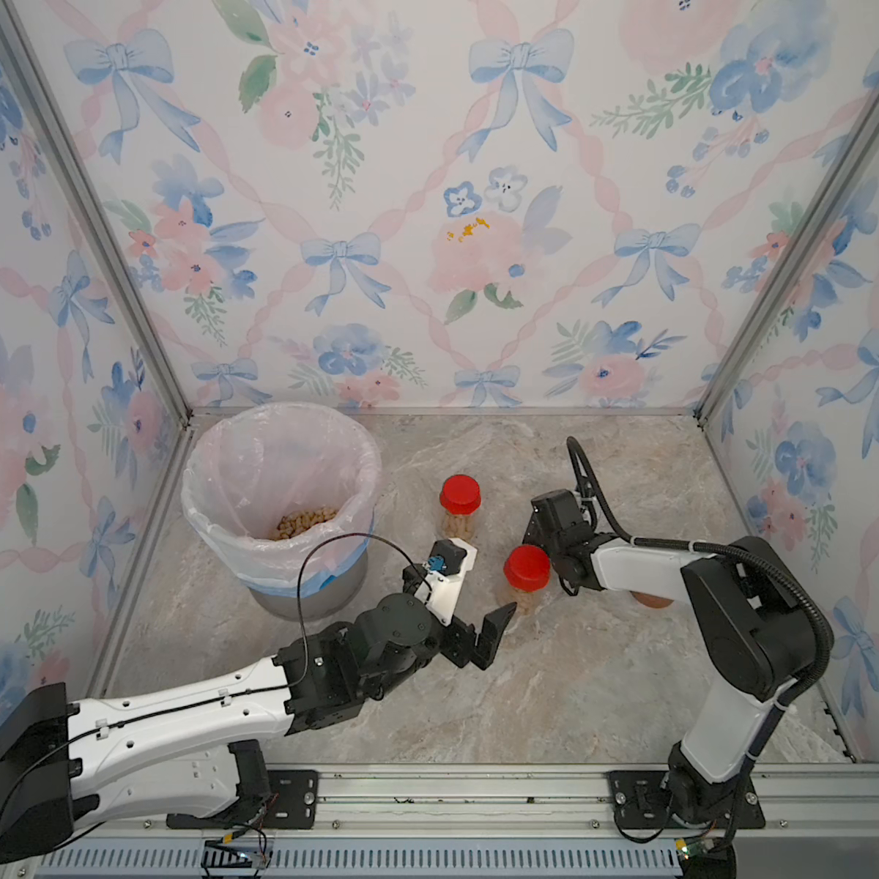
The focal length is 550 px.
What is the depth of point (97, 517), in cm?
94.3
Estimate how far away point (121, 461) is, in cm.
103.2
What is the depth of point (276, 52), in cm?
75.6
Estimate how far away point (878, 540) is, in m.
0.805
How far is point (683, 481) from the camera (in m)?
1.112
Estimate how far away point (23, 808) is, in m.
0.401
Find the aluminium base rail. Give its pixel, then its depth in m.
(389, 803), 0.770 m
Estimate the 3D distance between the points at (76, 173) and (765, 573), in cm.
106.9
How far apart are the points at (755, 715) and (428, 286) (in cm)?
83.1
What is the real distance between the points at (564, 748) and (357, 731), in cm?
30.6
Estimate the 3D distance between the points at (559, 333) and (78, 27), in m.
0.895
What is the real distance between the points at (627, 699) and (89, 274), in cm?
112.0
